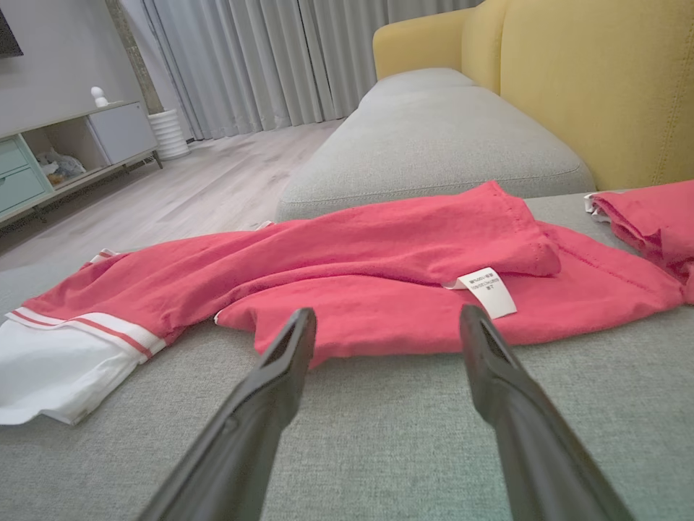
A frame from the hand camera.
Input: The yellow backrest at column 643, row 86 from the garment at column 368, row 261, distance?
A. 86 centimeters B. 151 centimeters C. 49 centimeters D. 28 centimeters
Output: C
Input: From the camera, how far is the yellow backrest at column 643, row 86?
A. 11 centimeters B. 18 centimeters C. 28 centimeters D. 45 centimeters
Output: D
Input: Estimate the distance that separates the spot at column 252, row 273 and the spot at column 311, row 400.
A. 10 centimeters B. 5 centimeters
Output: A
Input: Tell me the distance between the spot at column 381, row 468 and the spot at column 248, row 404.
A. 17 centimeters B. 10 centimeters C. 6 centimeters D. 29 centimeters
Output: B
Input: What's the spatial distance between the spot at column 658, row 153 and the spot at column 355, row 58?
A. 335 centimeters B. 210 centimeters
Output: A
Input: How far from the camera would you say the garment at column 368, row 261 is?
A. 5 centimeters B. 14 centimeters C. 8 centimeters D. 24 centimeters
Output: D
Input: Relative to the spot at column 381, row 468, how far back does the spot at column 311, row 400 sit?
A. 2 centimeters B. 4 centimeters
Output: B
